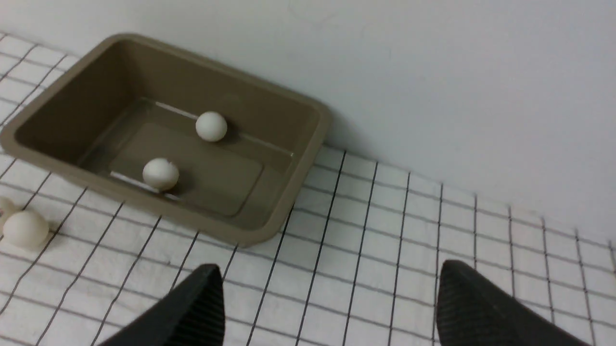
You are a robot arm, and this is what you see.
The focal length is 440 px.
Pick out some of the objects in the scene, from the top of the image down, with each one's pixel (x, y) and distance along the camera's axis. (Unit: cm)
- brown plastic bin: [133, 100]; 61.4 cm
- white ball: [211, 126]; 57.4 cm
- white ball: [160, 174]; 51.8 cm
- white ball: [7, 207]; 46.4 cm
- white ball: [27, 228]; 45.5 cm

